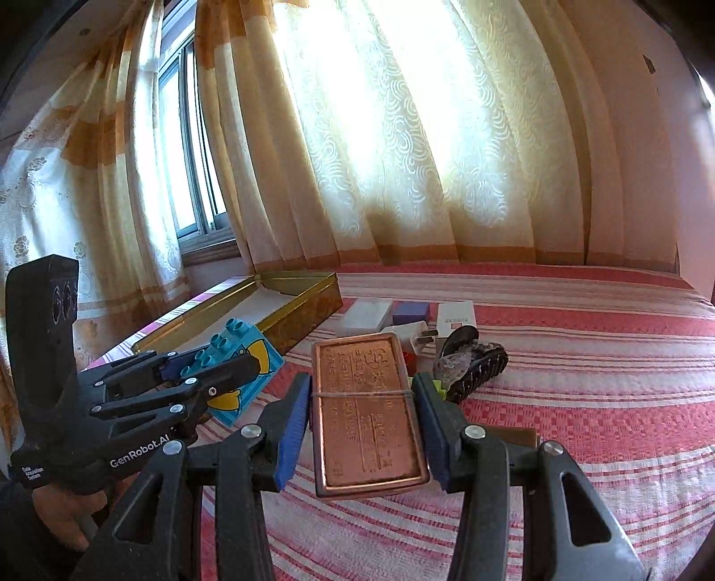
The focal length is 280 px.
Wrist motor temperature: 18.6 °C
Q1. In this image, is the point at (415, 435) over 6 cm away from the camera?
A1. Yes.

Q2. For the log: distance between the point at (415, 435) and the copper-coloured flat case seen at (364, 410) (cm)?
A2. 2.2

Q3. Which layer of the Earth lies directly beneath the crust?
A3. The mantle

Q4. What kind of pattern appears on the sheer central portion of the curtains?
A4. Swirling, curled motifs

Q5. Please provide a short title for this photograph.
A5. Robotic Grippers Above a Striped Bedspread

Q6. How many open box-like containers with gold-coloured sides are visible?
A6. There is one such container.

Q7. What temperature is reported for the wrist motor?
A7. The wrist motor temperature is reported as 18.6 °C.

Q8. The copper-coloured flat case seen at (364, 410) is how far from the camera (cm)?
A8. 10.2

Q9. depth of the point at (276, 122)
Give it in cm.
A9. 47.3

